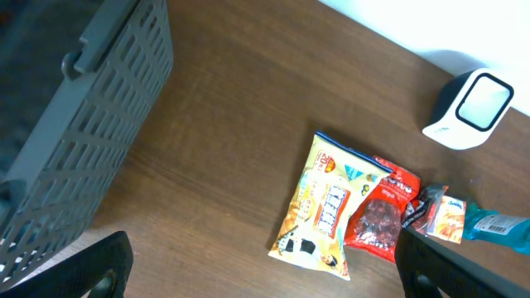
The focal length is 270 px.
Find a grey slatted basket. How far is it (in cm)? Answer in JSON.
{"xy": [60, 174], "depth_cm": 23.7}
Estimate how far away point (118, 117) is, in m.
0.31
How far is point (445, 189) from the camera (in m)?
0.46
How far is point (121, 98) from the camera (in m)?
0.29
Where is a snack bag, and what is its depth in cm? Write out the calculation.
Location: (343, 174)
Opposite edges: (308, 267), (354, 151)
Span in pixels = sqrt((354 - 308)^2 + (267 - 151)^2) = 125 px
Real span: about 20.2 cm
Distance = focal length * real span / span in pixels = 270 * 20.2 / 125 = 43.6 cm
